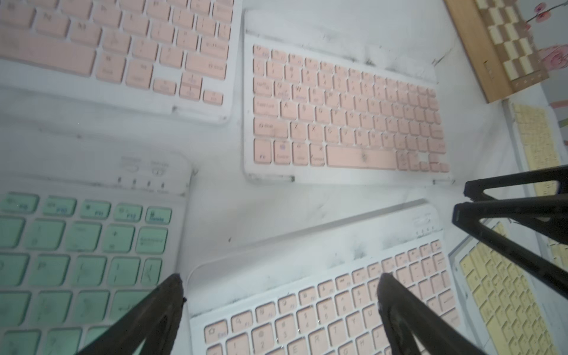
To aim straight at the wooden chessboard at [507, 65], how far up or down in the end effector's frame should the gripper travel? Answer in a sentence.
According to the wrist camera, the wooden chessboard at [507, 65] sits relative to the claw's center line at 88 millimeters up.

Operator question: is the yellow keypad at [498, 282] to the gripper's left in this view? (yes/no)
No.

Estimate how much forward motion is left before the fingertips come level with the mint green keypad at [46, 242]. Answer in a sentence.
The mint green keypad at [46, 242] lies ahead of the gripper tips, along the gripper axis, by 18 millimeters.

